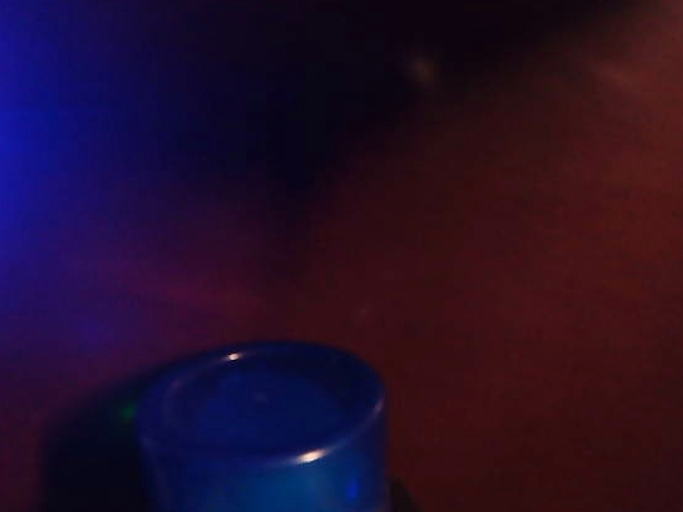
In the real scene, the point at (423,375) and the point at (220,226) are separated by 2 inches, point to point.
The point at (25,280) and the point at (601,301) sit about 4 inches from each other.
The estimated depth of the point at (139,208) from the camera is 4 inches.
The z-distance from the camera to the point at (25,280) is 4 inches.
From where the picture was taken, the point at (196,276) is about 4 inches away.
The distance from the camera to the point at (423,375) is 4 inches.
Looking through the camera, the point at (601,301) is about 4 inches away.
